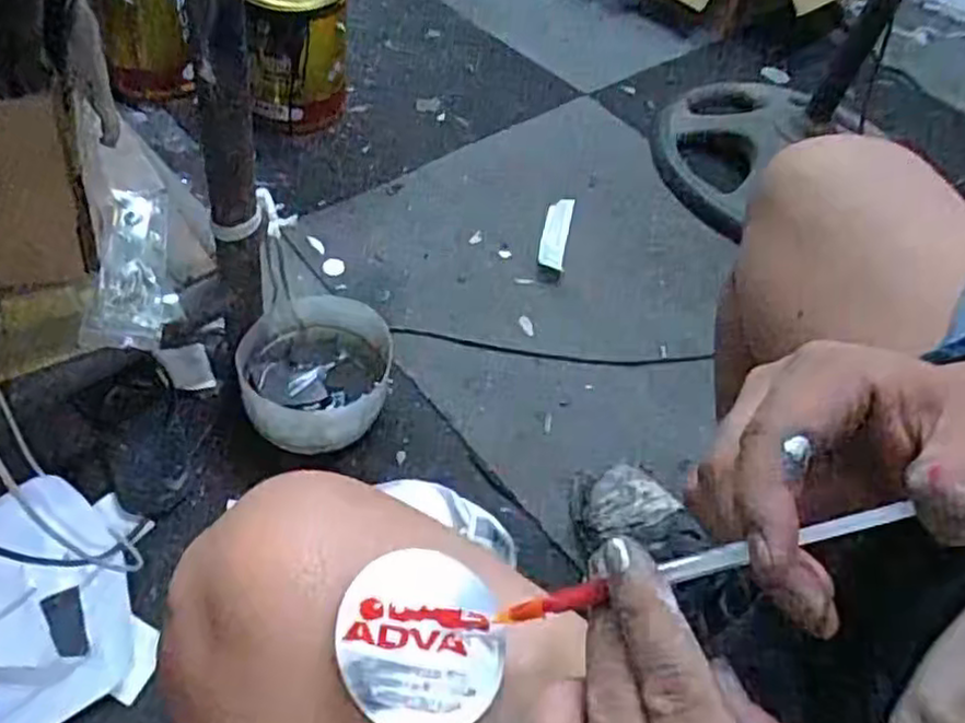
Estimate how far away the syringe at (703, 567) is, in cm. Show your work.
Endpoints: (493, 620), (914, 507)
Real size ≈ 14.0 cm
Apparent size = √((914 - 493)² + (620 - 507)²) = 436 px
Focal length ≈ 770 px
Depth = focal length · real size / apparent size = 770 · 14.0 / 436 = 24.7 cm
